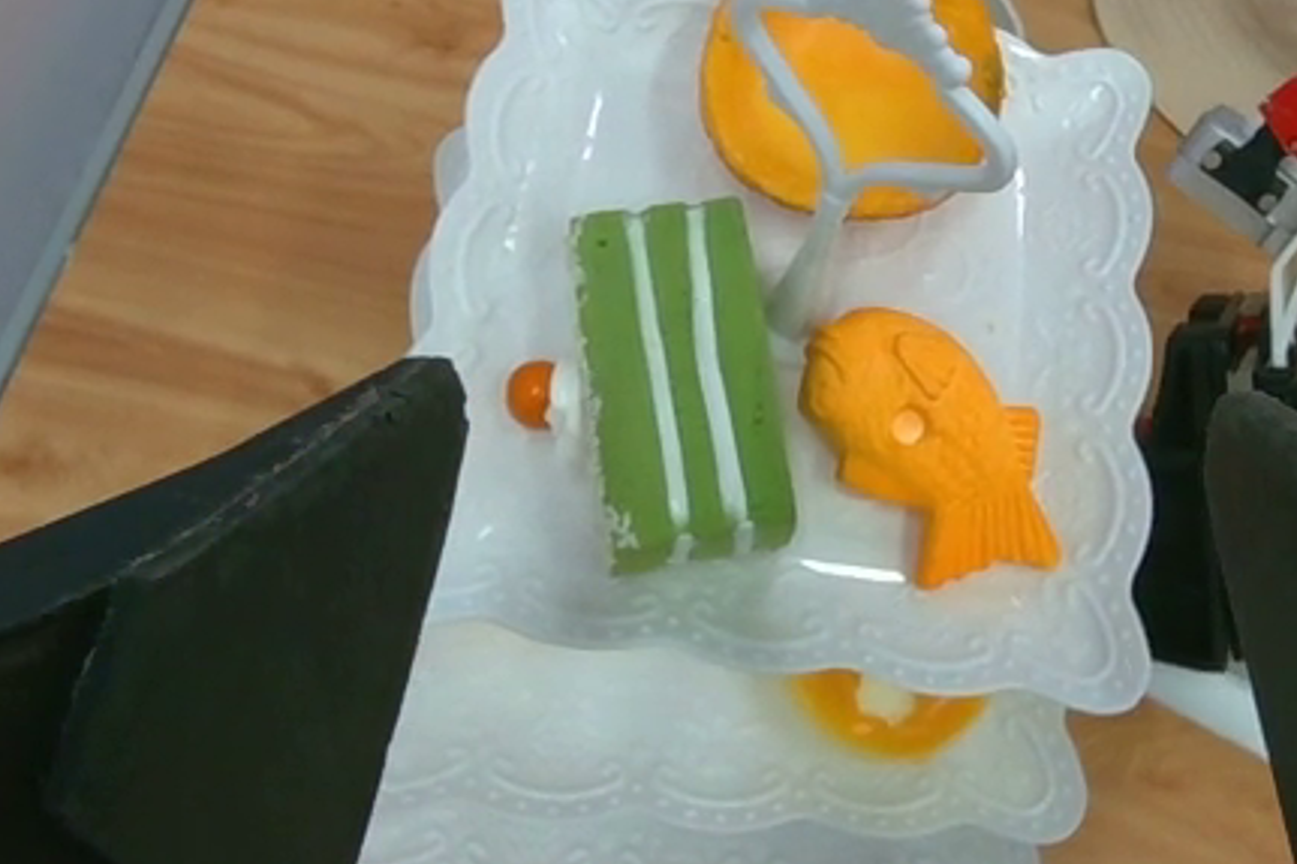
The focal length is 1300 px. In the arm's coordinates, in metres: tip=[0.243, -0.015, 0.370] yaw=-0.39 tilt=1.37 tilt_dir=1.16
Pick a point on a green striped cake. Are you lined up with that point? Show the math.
Green striped cake: at (687, 407)
Going straight down, the gripper lands at: (765, 612)
Error right in the picture ≈ -0.017 m
Error up in the picture ≈ 0.029 m
Picture right, in the arm's axes = (cos(yaw), sin(yaw)) = (cos(-0.39), sin(-0.39)) = (0.925, -0.380)
Picture up, in the arm's axes = (-sin(yaw), cos(yaw)) = (0.380, 0.925)
Move = error right × picture right + error up × picture up = -0.017 × (0.925, -0.380) + 0.029 × (0.380, 0.925) = (-0.005, 0.033) m
Goal = tip + move = (0.243, -0.015) + (-0.005, 0.033) = (0.238, 0.018) m
Distance to move = √((-0.005)² + 0.033²) = 0.033 m
Lined up (within 0.02 m)? 0.033 ≥ 0.02, so no
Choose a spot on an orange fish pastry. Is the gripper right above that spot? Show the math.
Orange fish pastry: at (934, 447)
Going straight down, the gripper lands at: (765, 612)
Error right in the picture ≈ 0.030 m
Error up in the picture ≈ 0.030 m
Picture right, in the arm's axes = (cos(yaw), sin(yaw)) = (cos(-0.39), sin(-0.39)) = (0.925, -0.380)
Picture up, in the arm's axes = (-sin(yaw), cos(yaw)) = (0.380, 0.925)
Move = error right × picture right + error up × picture up = 0.030 × (0.925, -0.380) + 0.030 × (0.380, 0.925) = (0.039, 0.016) m
Goal = tip + move = (0.243, -0.015) + (0.039, 0.016) = (0.282, 0.001) m
Distance to move = √(0.039² + 0.016²) = 0.042 m
Lined up (within 0.02 m)? 0.042 ≥ 0.02, so no
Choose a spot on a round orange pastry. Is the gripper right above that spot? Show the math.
Round orange pastry: at (898, 724)
Going straight down, the gripper lands at: (765, 612)
Error right in the picture ≈ 0.041 m
Error up in the picture ≈ -0.005 m
Picture right, in the arm's axes = (cos(yaw), sin(yaw)) = (cos(-0.39), sin(-0.39)) = (0.925, -0.380)
Picture up, in the arm's axes = (-sin(yaw), cos(yaw)) = (0.380, 0.925)
Move = error right × picture right + error up × picture up = 0.041 × (0.925, -0.380) + (-0.005) × (0.380, 0.925) = (0.036, -0.020) m
Goal = tip + move = (0.243, -0.015) + (0.036, -0.020) = (0.279, -0.035) m
Distance to move = √(0.036² + (-0.020)²) = 0.041 m
Lined up (within 0.02 m)? 0.041 ≥ 0.02, so no
